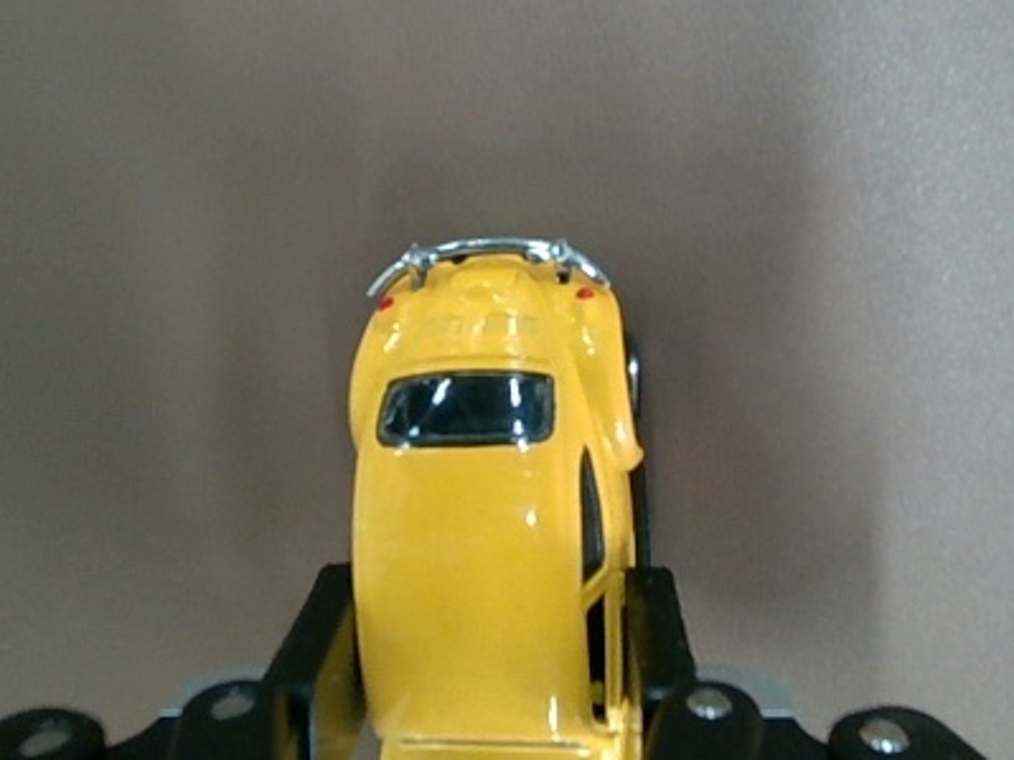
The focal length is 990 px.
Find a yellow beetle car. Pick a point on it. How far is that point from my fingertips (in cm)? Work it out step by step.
Where the fingertips would meet: at (495, 620), depth: about 16.4 cm
Yellow beetle car: at (494, 377), depth: about 13.8 cm
Forward = object depth - fingertip depth = 13.8 - 16.4 = -2.6 cm
Right of the fingertips: about 0.2 cm
Down from the fingertips: about -4.4 cm
Distance = sqrt(forward^2 + right^2 + down^2) = sqrt((-2.6)^2 + 0.2^2 + (-4.4)^2) = 5.1 cm
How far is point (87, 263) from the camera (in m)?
0.182
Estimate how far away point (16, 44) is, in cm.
18.2
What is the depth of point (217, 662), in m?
0.184
